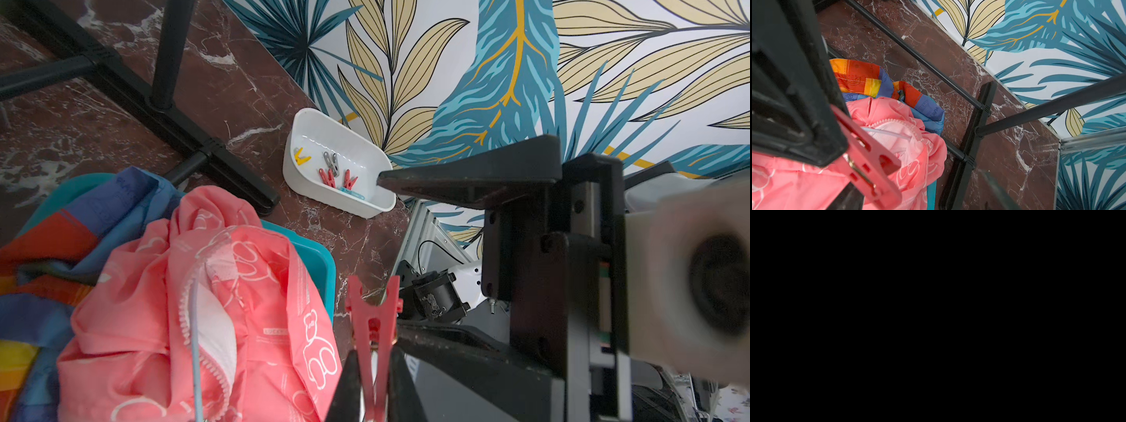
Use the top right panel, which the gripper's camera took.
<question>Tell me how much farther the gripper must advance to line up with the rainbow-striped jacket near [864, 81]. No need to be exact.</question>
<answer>I'd say 0.21m.</answer>
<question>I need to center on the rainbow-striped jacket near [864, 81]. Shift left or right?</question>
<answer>Left!</answer>
